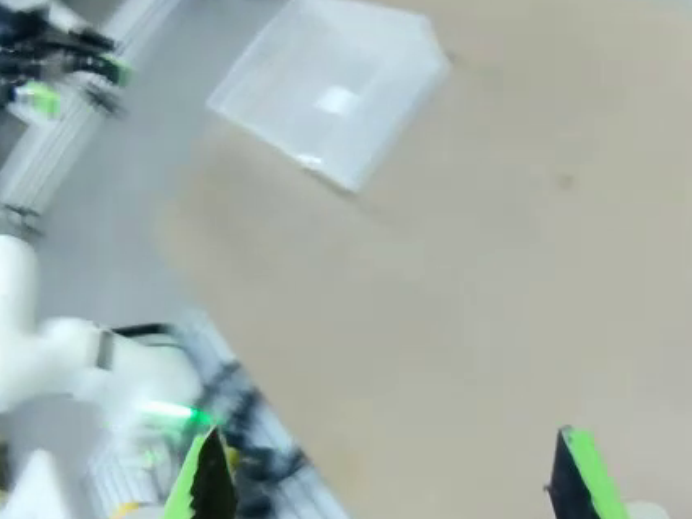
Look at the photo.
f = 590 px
**Question:** Determine whether the basket at x=399, y=113 is positioned at a distance of less than 0.3 meters from the camera.
**Answer:** nope

**Question:** Guess how far the surface at x=189, y=34 is from the lens.
**Answer:** 3.41 meters

**Question:** Say which is nearer to the lens: the surface at x=275, y=199 or the surface at x=158, y=142.
**Answer:** the surface at x=275, y=199

**Question:** Seen from the camera, which is farther off, the surface at x=199, y=117 or the surface at x=347, y=20?
**Answer:** the surface at x=199, y=117

**Question:** How far would I have to move to get from the basket at x=399, y=113 to the surface at x=75, y=8 in a straight line?
**Answer:** 3.45 meters

**Question:** What's the distance to the surface at x=56, y=405 from the camera position?
**Answer:** 2.75 meters

**Question:** Looking at this photo, what's the depth of the surface at x=75, y=8?
**Answer:** 3.23 meters

